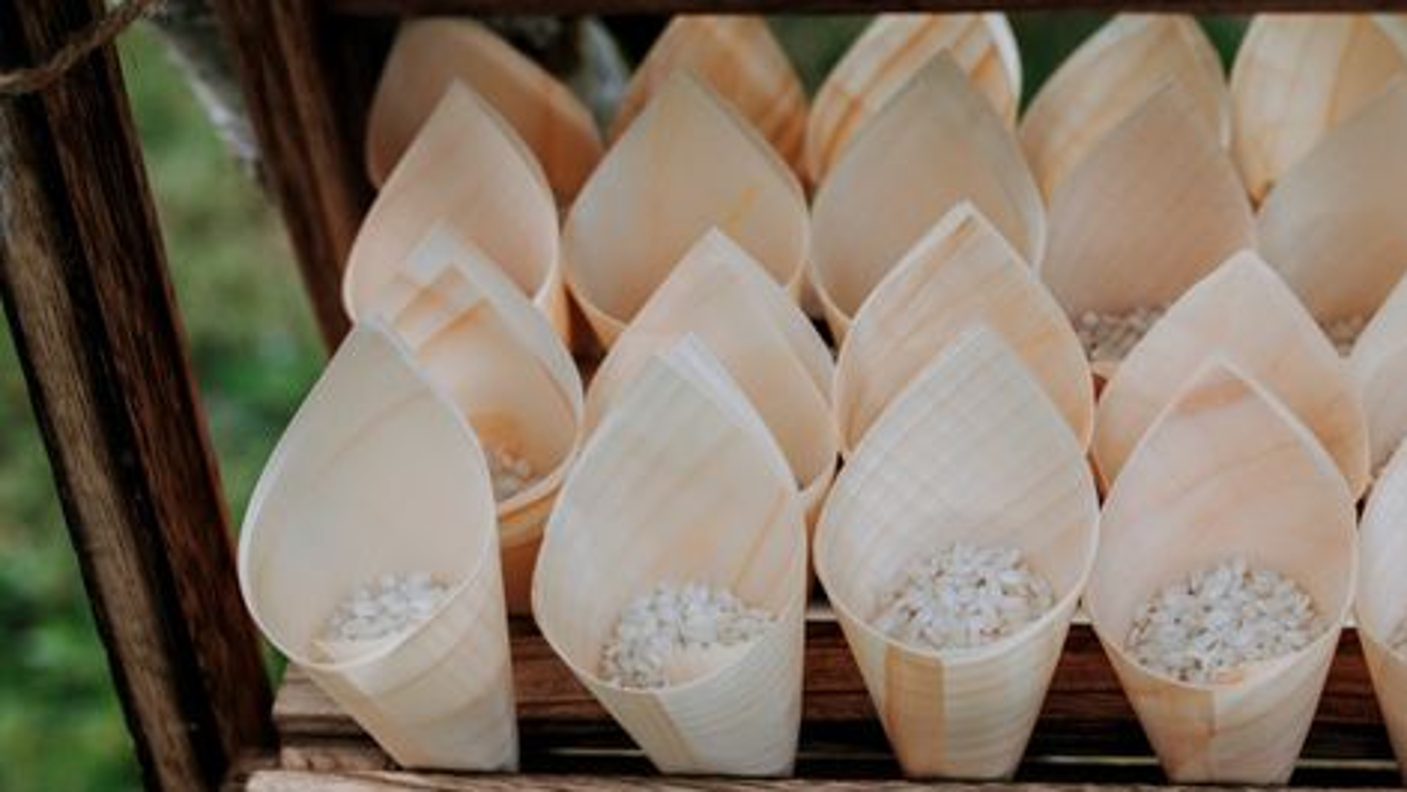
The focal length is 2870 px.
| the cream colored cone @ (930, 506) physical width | 6.8cm |
